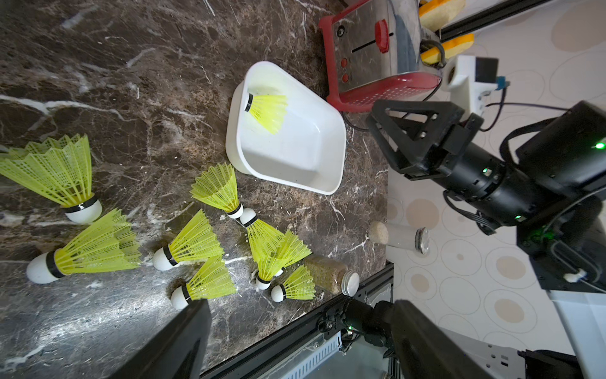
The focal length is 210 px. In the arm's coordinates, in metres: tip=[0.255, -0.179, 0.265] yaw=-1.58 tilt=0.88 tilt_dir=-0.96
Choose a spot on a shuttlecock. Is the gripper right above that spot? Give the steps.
Shuttlecock: pixel (102, 250)
Going straight down, the gripper lands at: (163, 229)
Gap right in the image ≈ -0.060 m
Gap up in the image ≈ -0.005 m
Image right, in the arm's axes = (cos(yaw), sin(yaw)) = (cos(-1.58), sin(-1.58)) = (-0.009, -1.000)
Image up, in the arm's axes = (-sin(yaw), cos(yaw)) = (1.000, -0.009)
Move = gap right × image right + gap up × image up = -0.060 × (-0.009, -1.000) + (-0.005) × (1.000, -0.009) = (-0.004, 0.060) m
New position = tip + move = (0.255, -0.179) + (-0.004, 0.060) = (0.251, -0.119) m
Distance to move = √((-0.004)² + 0.060²) = 0.060 m
Lined up (within 0.02 m)? 0.060 ≥ 0.02, so no
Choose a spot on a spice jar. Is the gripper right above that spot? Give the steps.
Spice jar: pixel (337, 279)
Going straight down, the gripper lands at: (163, 229)
Gap right in the image ≈ 0.267 m
Gap up in the image ≈ -0.114 m
Image right, in the arm's axes = (cos(yaw), sin(yaw)) = (cos(-1.58), sin(-1.58)) = (-0.009, -1.000)
Image up, in the arm's axes = (-sin(yaw), cos(yaw)) = (1.000, -0.009)
Move = gap right × image right + gap up × image up = 0.267 × (-0.009, -1.000) + (-0.114) × (1.000, -0.009) = (-0.116, -0.266) m
New position = tip + move = (0.255, -0.179) + (-0.116, -0.266) = (0.139, -0.445) m
Distance to move = √((-0.116)² + (-0.266)²) = 0.290 m
Lined up (within 0.02 m)? 0.290 ≥ 0.02, so no
